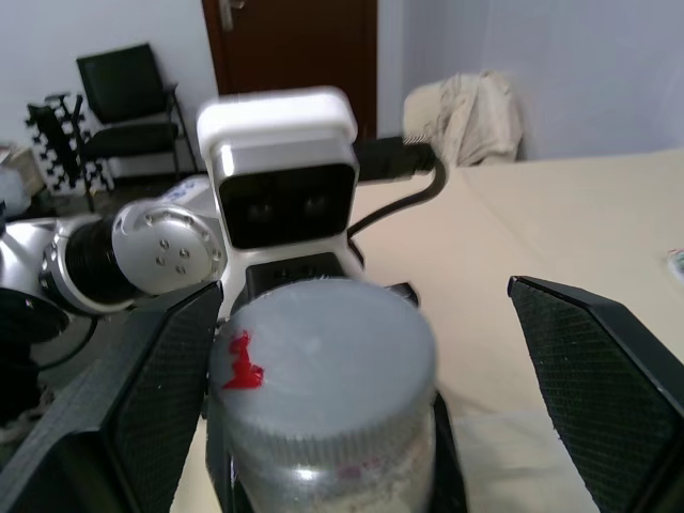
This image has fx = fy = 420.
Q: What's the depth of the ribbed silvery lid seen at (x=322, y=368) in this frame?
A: 3.1 in
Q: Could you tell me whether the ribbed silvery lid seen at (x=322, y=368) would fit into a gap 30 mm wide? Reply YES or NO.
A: NO
